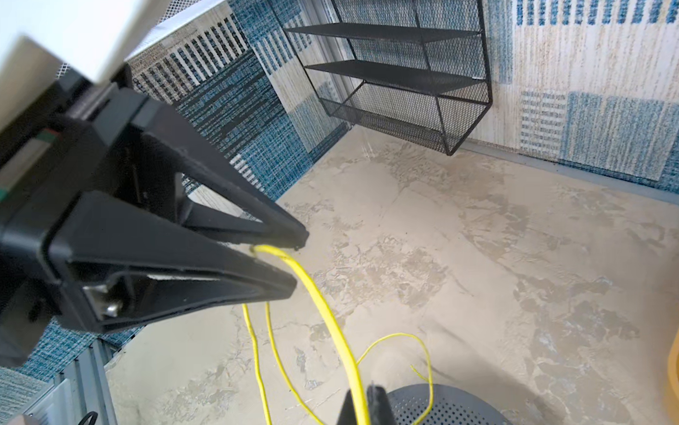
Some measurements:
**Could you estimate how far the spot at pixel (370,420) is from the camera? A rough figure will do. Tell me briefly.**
Looks like 8 centimetres.

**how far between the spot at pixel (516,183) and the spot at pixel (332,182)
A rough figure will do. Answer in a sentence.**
My estimate is 36 centimetres.

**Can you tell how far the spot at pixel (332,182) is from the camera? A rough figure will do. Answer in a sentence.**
Its depth is about 71 centimetres.

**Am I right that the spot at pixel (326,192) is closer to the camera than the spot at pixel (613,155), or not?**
No.

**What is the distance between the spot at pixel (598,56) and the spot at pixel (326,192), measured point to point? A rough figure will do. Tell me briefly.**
About 48 centimetres.

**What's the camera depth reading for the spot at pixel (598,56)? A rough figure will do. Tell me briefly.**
About 39 centimetres.

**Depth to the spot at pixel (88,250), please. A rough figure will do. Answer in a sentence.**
That's 10 centimetres.

